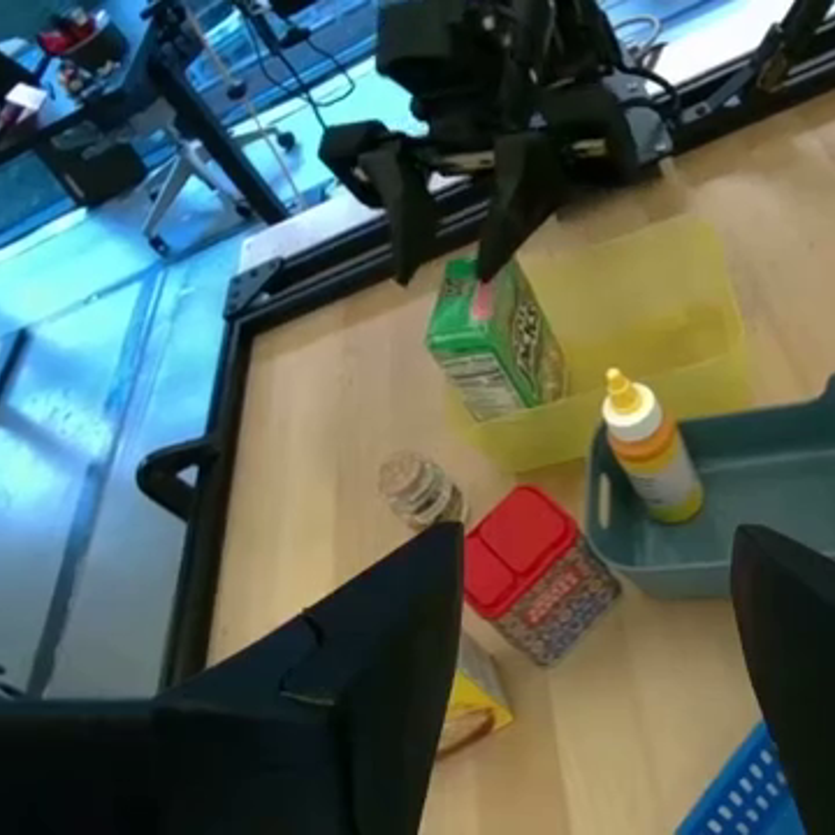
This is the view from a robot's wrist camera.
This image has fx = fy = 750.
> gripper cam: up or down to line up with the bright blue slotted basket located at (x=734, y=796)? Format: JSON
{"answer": "down"}
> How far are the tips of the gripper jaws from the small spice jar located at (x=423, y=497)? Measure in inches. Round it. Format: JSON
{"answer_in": 14}
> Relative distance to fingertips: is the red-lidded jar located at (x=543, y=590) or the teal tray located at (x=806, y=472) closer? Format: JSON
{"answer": "red-lidded jar"}
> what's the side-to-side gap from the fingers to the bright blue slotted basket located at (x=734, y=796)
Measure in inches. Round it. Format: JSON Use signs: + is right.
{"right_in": 3}
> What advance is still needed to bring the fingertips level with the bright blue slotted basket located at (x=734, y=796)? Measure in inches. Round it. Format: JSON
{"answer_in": 5}
